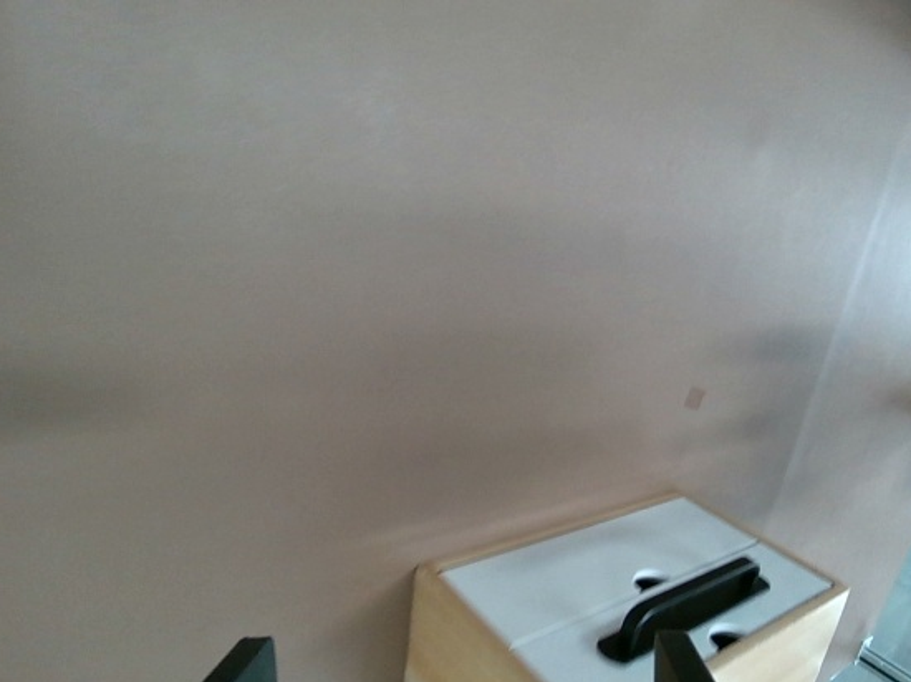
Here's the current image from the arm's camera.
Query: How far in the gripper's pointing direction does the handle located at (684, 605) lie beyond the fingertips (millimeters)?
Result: 317 mm
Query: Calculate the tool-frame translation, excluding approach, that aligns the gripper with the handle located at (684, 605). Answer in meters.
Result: Right by 0.145 m; down by 0.120 m
